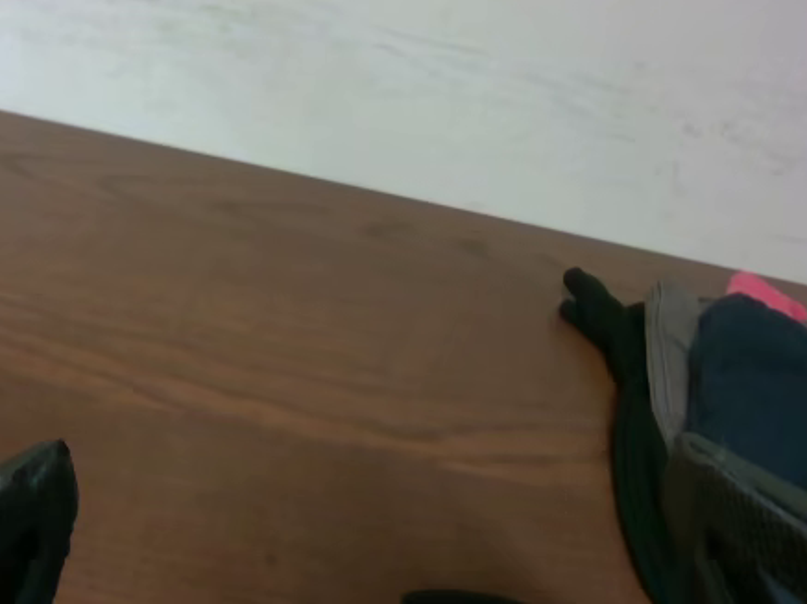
Operator: If you were moving the grey garment at pixel column 674, row 307 instead, would you move it right or left, as the camera sees it, to put it dead centre?
Robot: Left
Operator: If the grey garment at pixel column 674, row 307 were slid sideways to the nearer side edge of the photo, which edge would it reach, right or left?
Robot: Right
